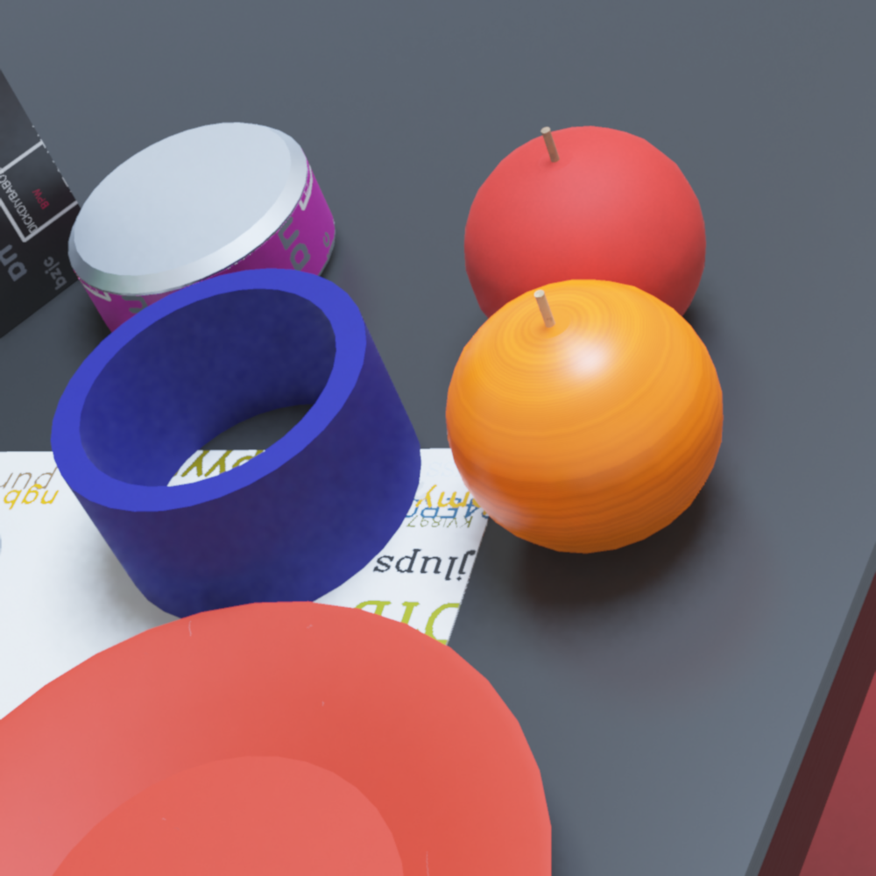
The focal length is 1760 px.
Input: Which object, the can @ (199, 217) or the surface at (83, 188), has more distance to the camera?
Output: The surface at (83, 188).
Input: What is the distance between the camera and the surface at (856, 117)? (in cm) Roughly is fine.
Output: 56cm.
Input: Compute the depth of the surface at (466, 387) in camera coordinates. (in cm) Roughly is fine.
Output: 44cm.
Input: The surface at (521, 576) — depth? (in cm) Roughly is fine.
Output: 47cm.
